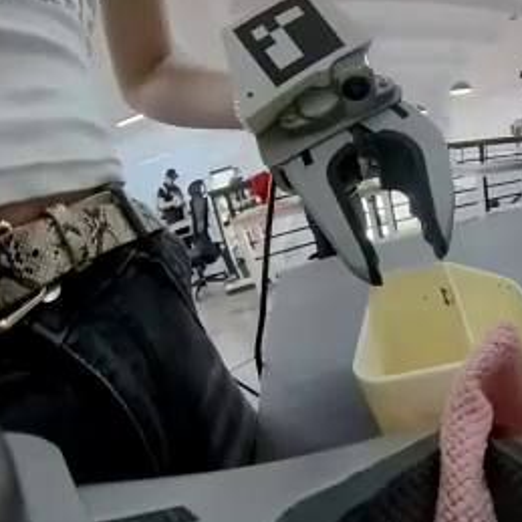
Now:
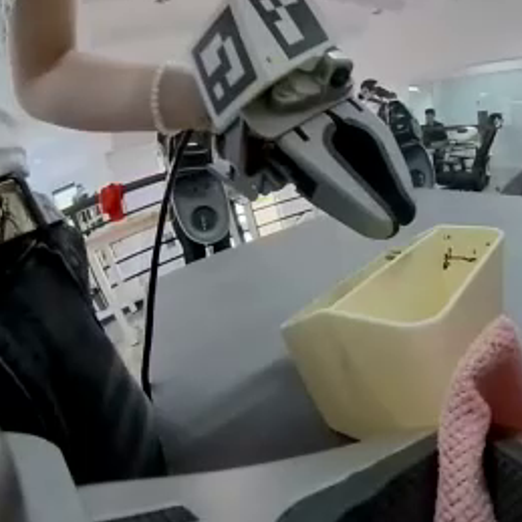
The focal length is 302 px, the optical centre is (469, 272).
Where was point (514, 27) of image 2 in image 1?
out of view
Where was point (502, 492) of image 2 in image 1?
on the gripper
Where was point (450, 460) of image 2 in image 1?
on the gripper
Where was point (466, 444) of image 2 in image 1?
on the gripper
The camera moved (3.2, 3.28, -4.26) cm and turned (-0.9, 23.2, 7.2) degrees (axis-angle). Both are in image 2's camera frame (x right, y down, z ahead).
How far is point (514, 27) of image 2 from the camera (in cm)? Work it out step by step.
Match in image 1: out of view, so can't triangulate
Estimated depth ≈ 410.4 cm
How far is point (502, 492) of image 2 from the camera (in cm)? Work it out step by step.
Match in image 1: it moves with the camera, so can't triangulate
Estimated depth ≈ 8.2 cm
